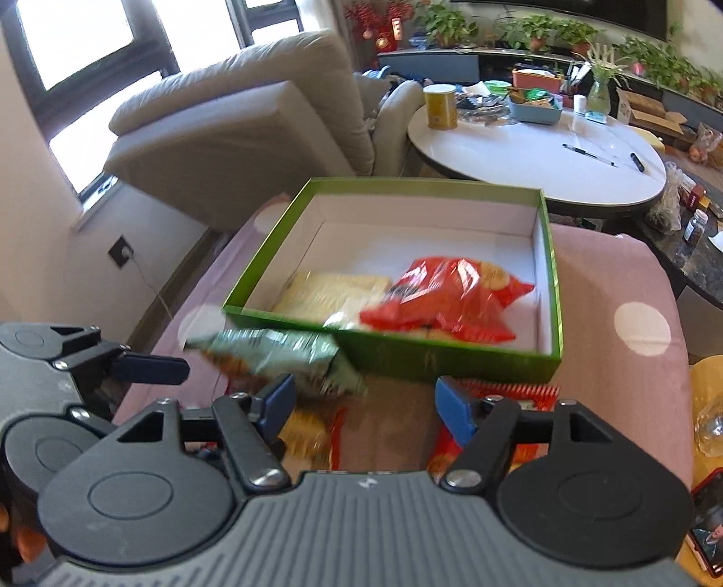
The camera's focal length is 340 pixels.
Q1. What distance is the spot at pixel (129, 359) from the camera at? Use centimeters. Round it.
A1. 16

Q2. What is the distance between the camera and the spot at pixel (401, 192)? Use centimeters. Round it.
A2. 37

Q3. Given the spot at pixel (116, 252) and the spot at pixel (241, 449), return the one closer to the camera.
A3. spot at pixel (241, 449)

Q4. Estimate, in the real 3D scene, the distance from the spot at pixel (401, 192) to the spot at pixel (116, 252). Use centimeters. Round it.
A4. 102

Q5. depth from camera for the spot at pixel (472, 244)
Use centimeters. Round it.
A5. 37

